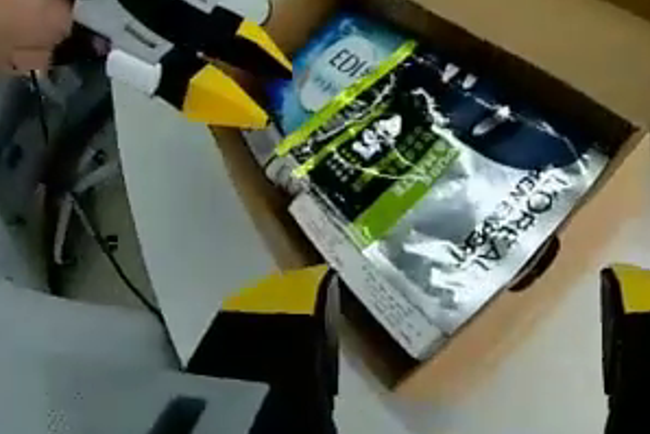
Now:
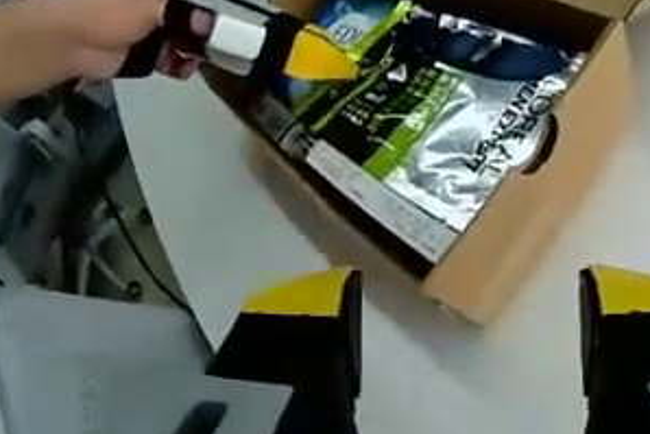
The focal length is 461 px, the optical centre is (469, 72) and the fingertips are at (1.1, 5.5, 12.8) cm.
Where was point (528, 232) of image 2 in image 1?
[511, 334]
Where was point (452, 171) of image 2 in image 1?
[438, 258]
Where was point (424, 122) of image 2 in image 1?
[413, 194]
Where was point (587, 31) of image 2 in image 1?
[608, 131]
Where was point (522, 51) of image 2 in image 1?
[528, 133]
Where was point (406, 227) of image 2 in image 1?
[386, 311]
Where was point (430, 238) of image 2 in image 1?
[409, 328]
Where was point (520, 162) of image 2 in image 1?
[508, 276]
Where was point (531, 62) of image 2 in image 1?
[536, 148]
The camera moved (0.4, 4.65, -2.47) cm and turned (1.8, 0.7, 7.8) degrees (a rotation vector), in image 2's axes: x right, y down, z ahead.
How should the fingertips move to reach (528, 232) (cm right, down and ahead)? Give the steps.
Match in image 1: (511, 334)
Lens distortion: too large to triangulate
Depth ≈ 21.2 cm
Right of the camera ≈ 2.9 cm
Down from the camera ≈ 7.7 cm
From the fingertips = (right, down, depth) − fingertips = (2.9, 7.7, 21.2) − (1.1, 5.5, 12.8) = (1.8, 2.2, 8.4) cm
If I closed now, would that point be between the fingertips? no
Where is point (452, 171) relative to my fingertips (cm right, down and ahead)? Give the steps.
Match in image 1: (438, 258)
Lens distortion: too large to triangulate
Depth ≈ 22.4 cm
Right of the camera = (x − centre x) × depth ÷ focal length = (452 − 469) × 22.4 ÷ 461 = -0.8 cm
Down from the camera = (y − centre y) × depth ÷ focal length = (171 − 72) × 22.4 ÷ 461 = 4.8 cm
From the fingertips = (right, down, depth) − fingertips = (-0.8, 4.8, 22.4) − (1.1, 5.5, 12.8) = (-1.9, -0.7, 9.6) cm
If I closed now, would that point be between the fingertips? no
